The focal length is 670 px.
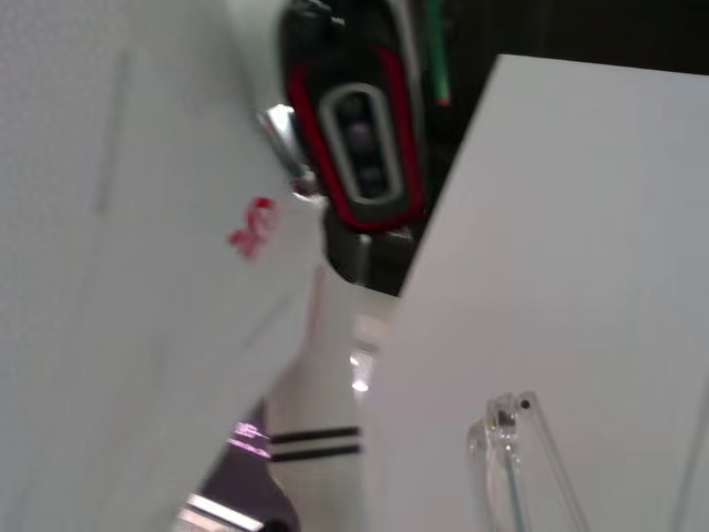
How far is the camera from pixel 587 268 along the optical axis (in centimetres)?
85.4

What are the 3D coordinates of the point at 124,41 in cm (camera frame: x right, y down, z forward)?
(-7.0, -6.7, 20.0)

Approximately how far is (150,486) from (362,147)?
174mm

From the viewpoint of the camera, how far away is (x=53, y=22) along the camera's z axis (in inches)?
7.01

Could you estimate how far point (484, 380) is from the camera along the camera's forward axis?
83.0cm

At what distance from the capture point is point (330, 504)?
1.574 ft

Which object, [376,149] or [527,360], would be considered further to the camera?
[527,360]

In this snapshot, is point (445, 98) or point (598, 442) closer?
point (598, 442)

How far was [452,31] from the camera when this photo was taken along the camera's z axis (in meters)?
3.48

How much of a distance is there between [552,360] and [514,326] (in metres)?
0.06

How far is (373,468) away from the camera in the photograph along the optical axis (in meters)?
0.82

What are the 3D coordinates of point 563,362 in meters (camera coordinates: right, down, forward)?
(0.243, 0.114, 0.816)

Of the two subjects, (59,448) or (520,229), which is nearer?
(59,448)

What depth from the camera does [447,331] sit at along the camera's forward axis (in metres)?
0.87

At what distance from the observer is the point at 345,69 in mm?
242

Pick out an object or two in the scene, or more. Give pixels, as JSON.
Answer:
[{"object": "glasses", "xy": [512, 457]}]

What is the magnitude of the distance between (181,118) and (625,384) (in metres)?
0.70

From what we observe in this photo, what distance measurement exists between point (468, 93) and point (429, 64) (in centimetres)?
44.4
